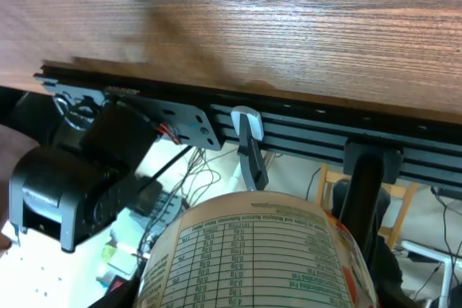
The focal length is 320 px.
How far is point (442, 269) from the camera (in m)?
2.329
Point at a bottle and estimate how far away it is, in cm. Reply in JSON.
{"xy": [257, 274], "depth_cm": 7.0}
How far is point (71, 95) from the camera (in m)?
0.372
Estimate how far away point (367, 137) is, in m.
0.254
